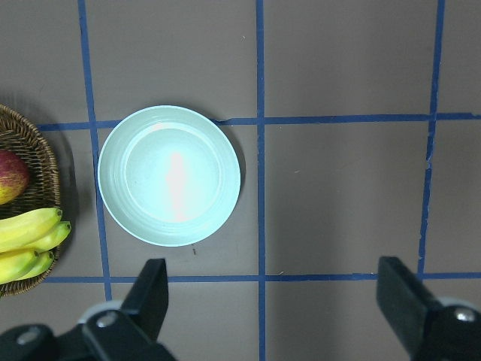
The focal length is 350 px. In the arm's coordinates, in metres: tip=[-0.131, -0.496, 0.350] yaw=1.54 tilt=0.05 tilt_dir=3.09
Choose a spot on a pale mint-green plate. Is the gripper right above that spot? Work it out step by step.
Pale mint-green plate: at (169, 173)
Where the gripper would land: (260, 168)
Offset right in the image ≈ -0.130 m
Offset up in the image ≈ -0.004 m
Image right, in the arm's axes = (cos(yaw), sin(yaw)) = (cos(1.54), sin(1.54)) = (0.031, 1.000)
Image up, in the arm's axes = (-sin(yaw), cos(yaw)) = (-1.000, 0.031)
Move = offset right · image right + offset up · image up = -0.130 · (0.031, 1.000) + (-0.004) · (-1.000, 0.031) = (0.000, -0.130) m
New position = tip + move = (-0.131, -0.496) + (0.000, -0.130) = (-0.131, -0.626) m
Length of the move = √(0.000² + (-0.130)²) = 0.130 m
Lined up (within 0.02 m)? 0.130 ≥ 0.02, so no
